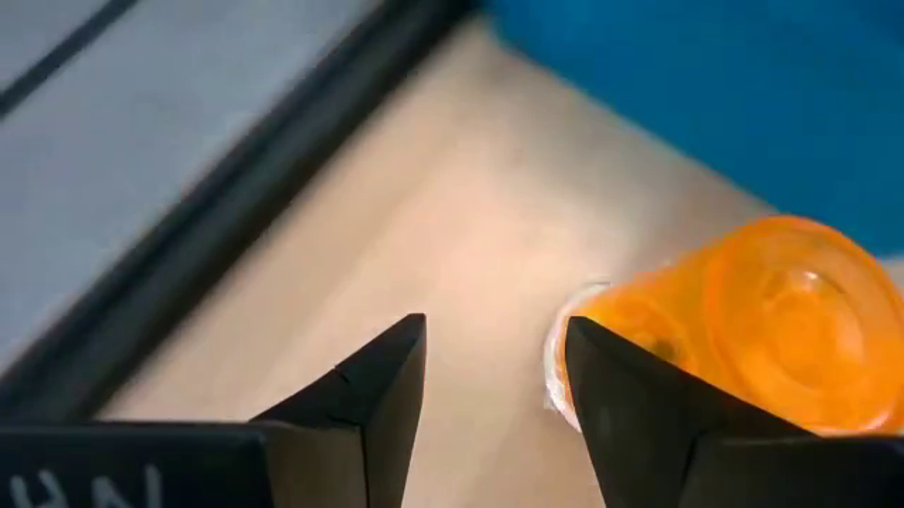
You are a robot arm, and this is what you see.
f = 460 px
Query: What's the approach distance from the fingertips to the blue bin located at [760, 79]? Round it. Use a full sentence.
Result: In the pointing direction, the distance still to close between the jaws and the blue bin located at [760, 79] is 3 cm.
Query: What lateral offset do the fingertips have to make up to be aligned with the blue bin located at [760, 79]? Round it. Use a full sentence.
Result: The side-to-side move that centers the gripper on the blue bin located at [760, 79] is 7 cm right.
